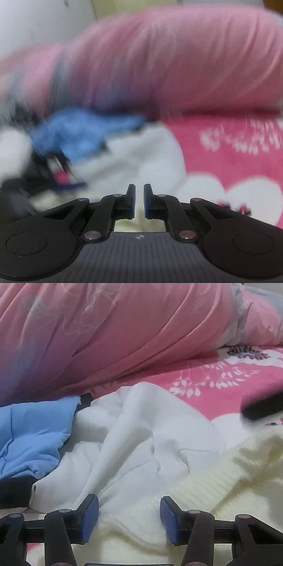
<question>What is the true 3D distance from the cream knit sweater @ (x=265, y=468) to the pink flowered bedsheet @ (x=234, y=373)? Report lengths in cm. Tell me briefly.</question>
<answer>That's roughly 28.2 cm.</answer>
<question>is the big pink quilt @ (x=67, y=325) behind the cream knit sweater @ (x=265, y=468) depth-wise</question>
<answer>yes</answer>
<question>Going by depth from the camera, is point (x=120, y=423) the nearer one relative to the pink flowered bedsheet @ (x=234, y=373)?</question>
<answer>yes</answer>
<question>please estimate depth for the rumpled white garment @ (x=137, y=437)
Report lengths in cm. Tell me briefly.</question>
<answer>19.7 cm, roughly.</answer>
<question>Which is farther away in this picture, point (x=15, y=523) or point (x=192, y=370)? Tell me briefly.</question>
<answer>Farther: point (x=192, y=370)</answer>
